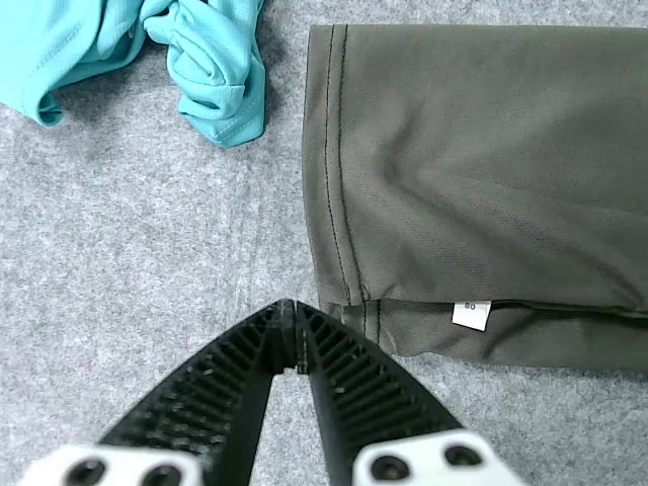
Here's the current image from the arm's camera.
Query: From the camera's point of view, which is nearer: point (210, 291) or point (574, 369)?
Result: point (574, 369)
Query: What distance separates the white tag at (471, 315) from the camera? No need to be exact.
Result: 8 inches
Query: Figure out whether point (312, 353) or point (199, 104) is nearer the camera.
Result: point (312, 353)
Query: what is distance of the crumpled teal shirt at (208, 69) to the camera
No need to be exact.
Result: 8 inches
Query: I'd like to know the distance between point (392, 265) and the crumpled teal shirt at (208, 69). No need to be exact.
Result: 5 inches
